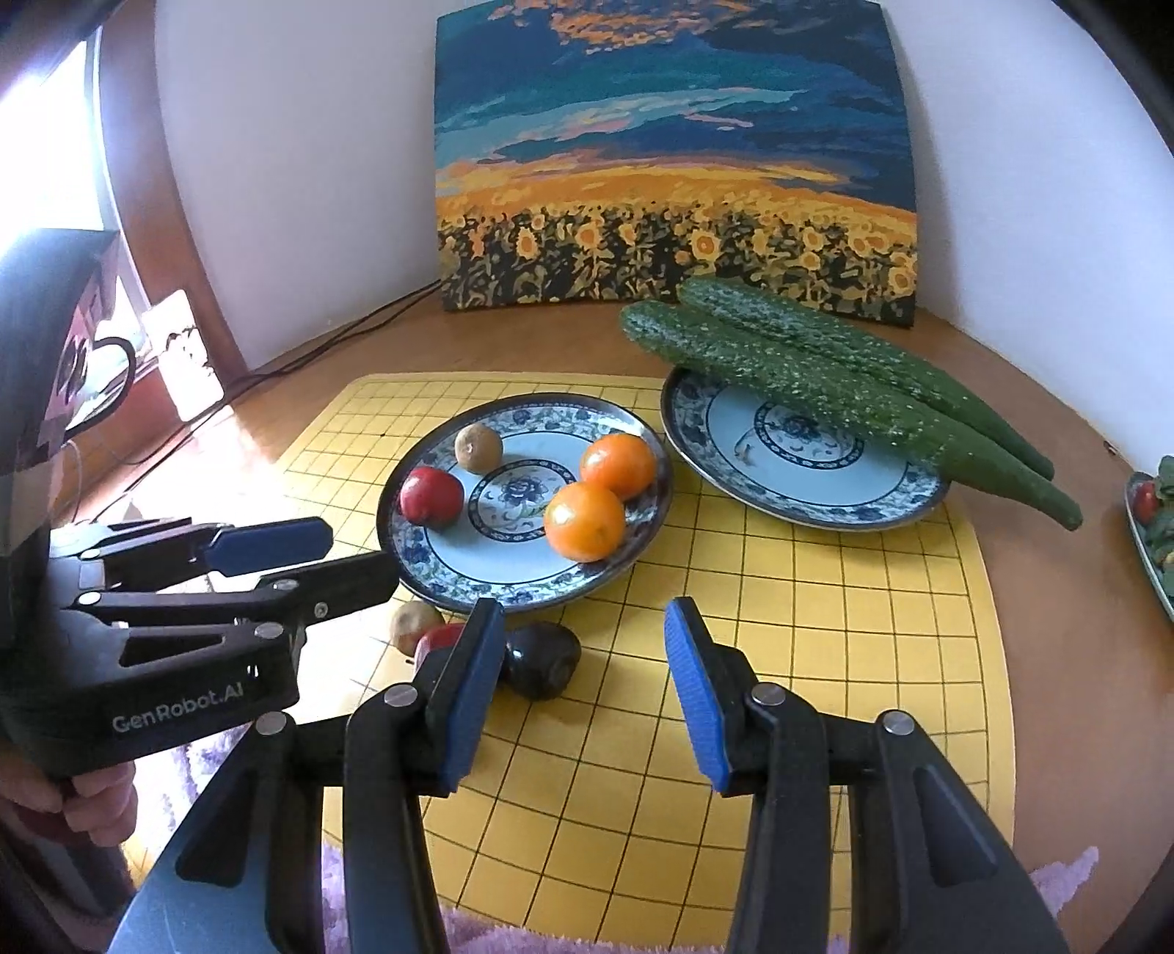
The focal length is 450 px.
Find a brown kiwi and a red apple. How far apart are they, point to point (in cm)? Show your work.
Brown kiwi: pixel (479, 448), depth ≈ 22.3 cm
Red apple: pixel (431, 497), depth ≈ 19.8 cm
Offset in the image plane ≈ 3.0 cm
Depth offset = 22.3 - 19.8 = 2.5 cm
Straight-line distance = √(offset in the image plane² + depth offset²) = √(3.0² + 2.5²) = 3.9 cm
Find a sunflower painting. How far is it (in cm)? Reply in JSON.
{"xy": [676, 162], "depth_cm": 32.6}
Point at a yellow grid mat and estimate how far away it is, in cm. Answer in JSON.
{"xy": [808, 661], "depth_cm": 15.1}
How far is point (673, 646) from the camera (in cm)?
10.7
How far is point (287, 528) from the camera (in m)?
0.149
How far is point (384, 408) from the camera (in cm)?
31.4
